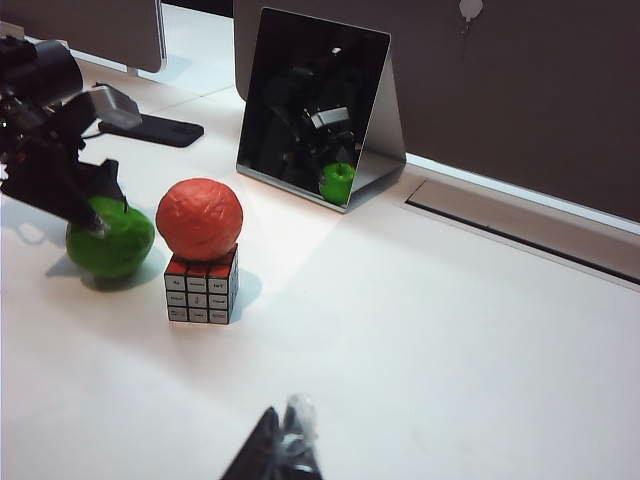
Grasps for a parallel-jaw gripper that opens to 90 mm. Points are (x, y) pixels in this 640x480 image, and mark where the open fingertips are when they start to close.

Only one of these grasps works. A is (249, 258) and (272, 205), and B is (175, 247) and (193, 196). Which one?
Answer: B

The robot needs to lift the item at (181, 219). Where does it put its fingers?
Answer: [[155, 230], [247, 214]]

